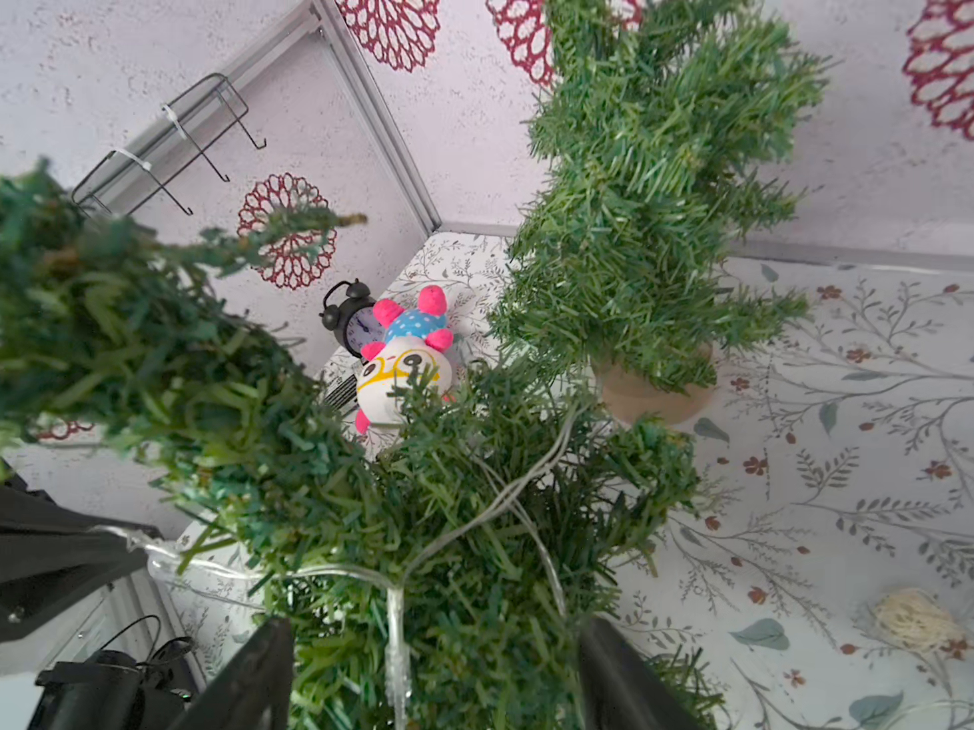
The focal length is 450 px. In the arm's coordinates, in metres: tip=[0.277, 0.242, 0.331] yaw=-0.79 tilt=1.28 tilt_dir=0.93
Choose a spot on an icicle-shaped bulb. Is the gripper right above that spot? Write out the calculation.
Icicle-shaped bulb: at (398, 664)
Where the gripper would land: (509, 694)
Offset right in the picture ≈ -0.025 m
Offset up in the picture ≈ 0.006 m
Picture right, in the arm's axes = (cos(yaw), sin(yaw)) = (cos(-0.79), sin(-0.79)) = (0.704, -0.710)
Picture up, in the arm's axes = (-sin(yaw), cos(yaw)) = (0.710, 0.704)
Move = offset right × picture right + offset up × picture up = -0.025 × (0.704, -0.710) + 0.006 × (0.710, 0.704) = (-0.013, 0.022) m
Target = tip + move = (0.277, 0.242) + (-0.013, 0.022) = (0.264, 0.264) m
Length of the move = √((-0.013)² + 0.022²) = 0.026 m
Lined up (within 0.02 m)? 0.026 ≥ 0.02, so no
